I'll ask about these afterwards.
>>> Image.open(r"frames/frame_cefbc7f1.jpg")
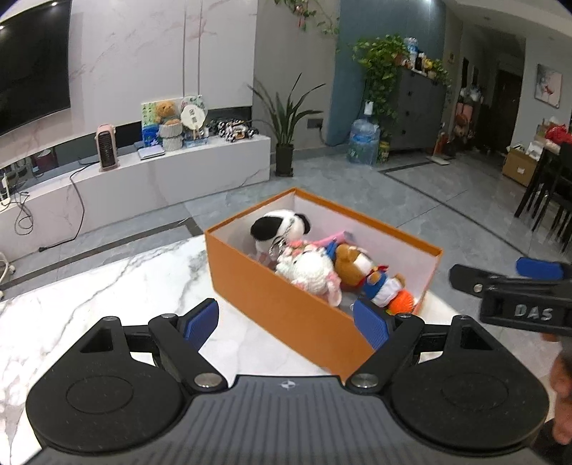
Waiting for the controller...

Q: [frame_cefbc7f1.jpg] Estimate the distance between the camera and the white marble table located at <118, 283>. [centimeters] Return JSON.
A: {"result_cm": 41.6}
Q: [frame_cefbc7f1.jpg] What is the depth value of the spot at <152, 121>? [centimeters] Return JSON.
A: {"result_cm": 132.6}
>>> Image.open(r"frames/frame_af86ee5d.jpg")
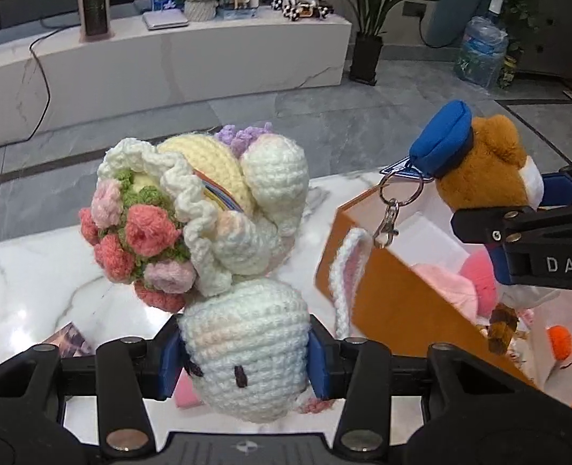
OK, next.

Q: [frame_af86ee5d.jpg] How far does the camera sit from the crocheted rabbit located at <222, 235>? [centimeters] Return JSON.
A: {"result_cm": 11.8}
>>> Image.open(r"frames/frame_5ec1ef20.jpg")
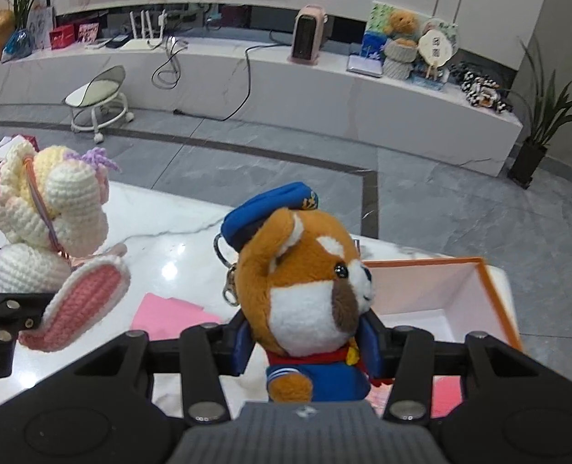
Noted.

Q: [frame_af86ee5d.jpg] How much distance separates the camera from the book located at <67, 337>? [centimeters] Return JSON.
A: {"result_cm": 32.6}
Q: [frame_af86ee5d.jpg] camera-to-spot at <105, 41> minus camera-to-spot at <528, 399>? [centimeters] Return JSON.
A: {"result_cm": 105.2}
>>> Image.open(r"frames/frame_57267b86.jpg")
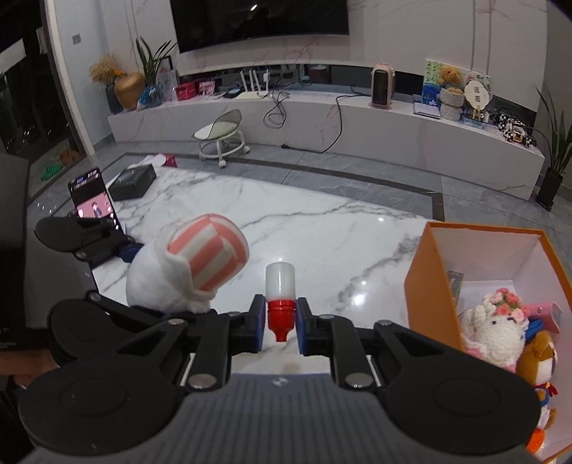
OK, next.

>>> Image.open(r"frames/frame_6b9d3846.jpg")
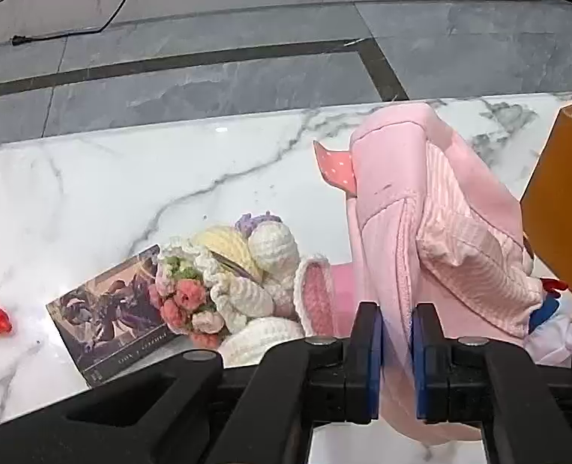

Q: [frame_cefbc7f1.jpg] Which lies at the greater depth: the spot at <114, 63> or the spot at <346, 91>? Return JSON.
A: {"result": "spot at <346, 91>"}
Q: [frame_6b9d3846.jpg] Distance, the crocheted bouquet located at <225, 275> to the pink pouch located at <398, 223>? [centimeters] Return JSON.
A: {"result_cm": 14.6}
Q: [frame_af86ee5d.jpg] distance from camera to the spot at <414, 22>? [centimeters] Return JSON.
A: {"result_cm": 195.4}
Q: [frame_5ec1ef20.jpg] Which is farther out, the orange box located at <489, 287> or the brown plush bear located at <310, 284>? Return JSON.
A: {"result": "orange box"}
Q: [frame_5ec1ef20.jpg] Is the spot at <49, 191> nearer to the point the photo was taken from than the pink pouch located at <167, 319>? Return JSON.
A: {"result": true}
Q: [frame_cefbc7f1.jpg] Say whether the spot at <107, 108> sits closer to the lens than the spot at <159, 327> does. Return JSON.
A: {"result": false}
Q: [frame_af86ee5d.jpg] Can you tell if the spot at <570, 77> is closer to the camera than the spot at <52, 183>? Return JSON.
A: {"result": false}
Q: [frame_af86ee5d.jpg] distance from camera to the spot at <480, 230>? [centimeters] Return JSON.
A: {"result_cm": 18.0}
